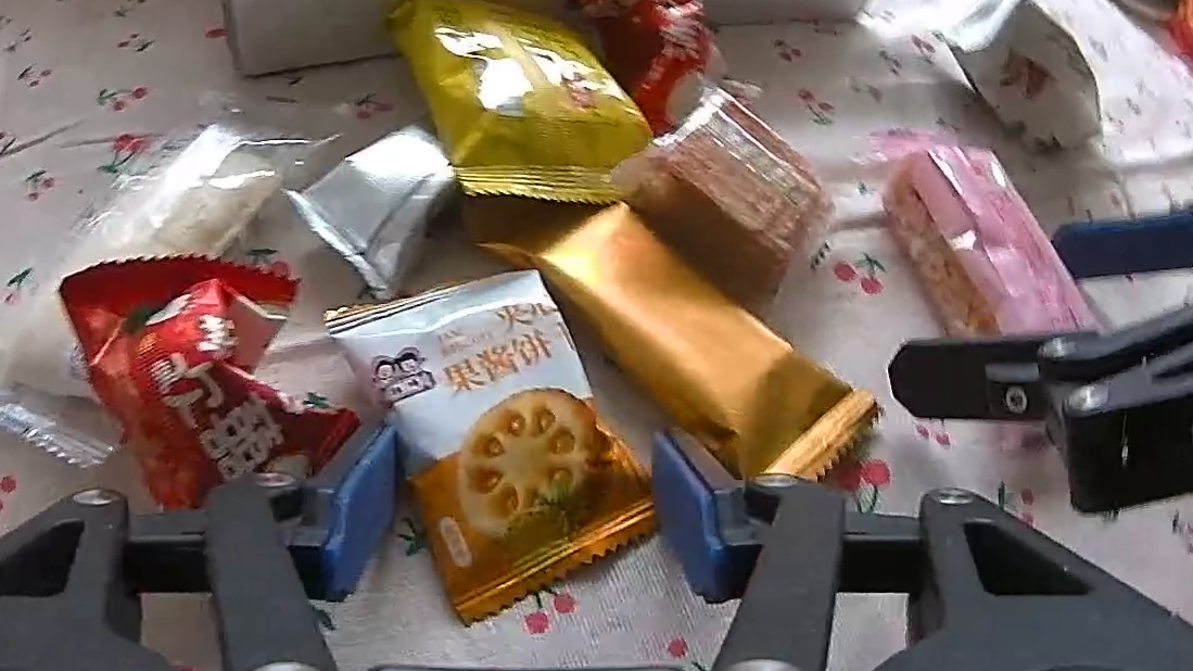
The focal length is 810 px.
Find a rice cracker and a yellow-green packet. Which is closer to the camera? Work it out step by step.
Rice cracker: pixel (174, 227), depth: about 18.0 cm
Yellow-green packet: pixel (519, 90), depth: about 20.1 cm
Comparison: 18.0 < 20.1
Closer: rice cracker
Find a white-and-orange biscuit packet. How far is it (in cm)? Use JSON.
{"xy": [519, 432], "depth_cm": 15.5}
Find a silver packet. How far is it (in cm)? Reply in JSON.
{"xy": [379, 206], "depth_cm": 19.6}
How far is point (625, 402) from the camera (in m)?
0.18
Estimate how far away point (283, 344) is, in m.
0.18
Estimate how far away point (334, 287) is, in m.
0.20
